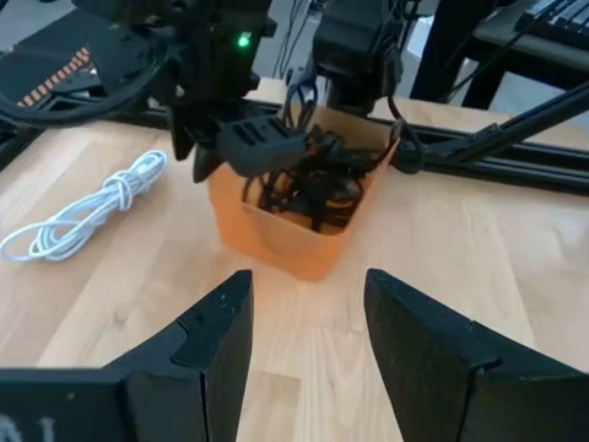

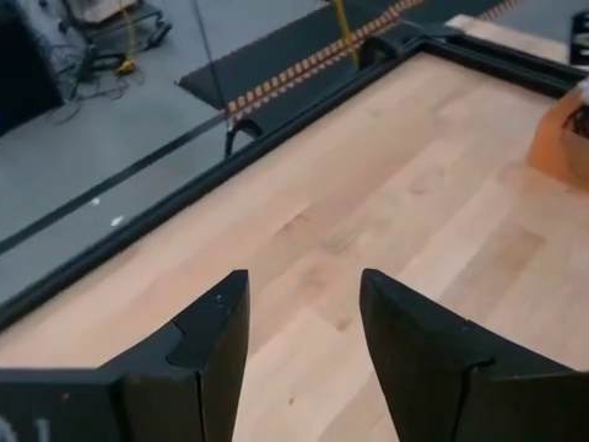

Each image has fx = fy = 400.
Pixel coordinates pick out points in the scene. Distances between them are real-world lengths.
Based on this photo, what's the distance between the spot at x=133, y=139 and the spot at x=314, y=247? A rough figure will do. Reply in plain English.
About 179 cm.
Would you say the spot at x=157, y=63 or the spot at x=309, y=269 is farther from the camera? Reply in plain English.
It would be the spot at x=157, y=63.
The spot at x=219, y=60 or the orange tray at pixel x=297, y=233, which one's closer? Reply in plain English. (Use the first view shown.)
The spot at x=219, y=60 is the nearer one.
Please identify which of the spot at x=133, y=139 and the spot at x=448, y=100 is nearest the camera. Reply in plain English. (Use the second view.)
Pretty sure it's the spot at x=448, y=100.
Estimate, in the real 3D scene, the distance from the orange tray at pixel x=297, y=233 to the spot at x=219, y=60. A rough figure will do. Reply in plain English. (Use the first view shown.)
About 14 cm apart.
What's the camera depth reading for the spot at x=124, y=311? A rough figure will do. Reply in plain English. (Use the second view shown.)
It's 42 cm away.
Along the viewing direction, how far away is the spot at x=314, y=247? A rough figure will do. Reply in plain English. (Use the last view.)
I'd say 47 cm.
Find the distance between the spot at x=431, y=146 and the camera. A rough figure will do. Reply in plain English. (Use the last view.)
58 cm or so.
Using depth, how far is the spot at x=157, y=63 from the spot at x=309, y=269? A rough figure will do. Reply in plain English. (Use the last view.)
Close to 246 cm.
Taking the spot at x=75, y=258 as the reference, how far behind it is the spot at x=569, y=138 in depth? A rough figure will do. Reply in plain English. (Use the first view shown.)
Estimated 21 cm.
